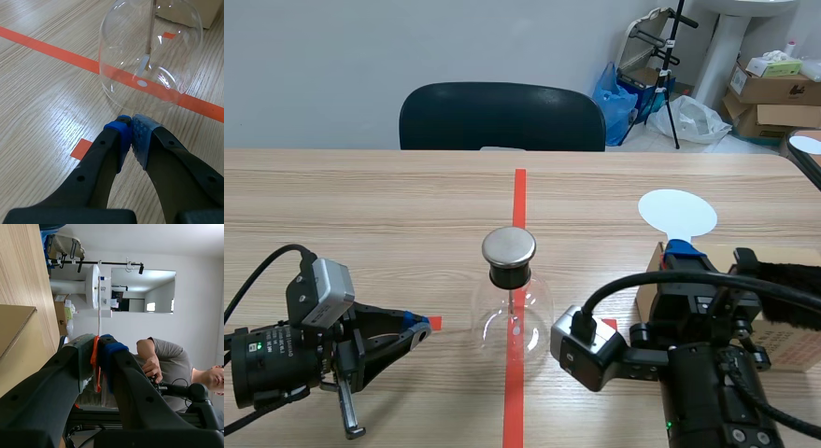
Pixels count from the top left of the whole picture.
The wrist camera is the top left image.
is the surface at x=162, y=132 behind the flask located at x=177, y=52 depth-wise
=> no
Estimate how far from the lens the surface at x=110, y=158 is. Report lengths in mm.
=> The surface at x=110, y=158 sits about 100 mm away.
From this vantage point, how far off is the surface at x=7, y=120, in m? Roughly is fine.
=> It's about 0.19 m away.
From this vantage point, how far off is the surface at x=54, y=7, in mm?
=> The surface at x=54, y=7 sits about 333 mm away.
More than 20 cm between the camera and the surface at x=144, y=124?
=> no
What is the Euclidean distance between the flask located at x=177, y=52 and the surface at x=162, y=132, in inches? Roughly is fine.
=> The distance is about 7 in.
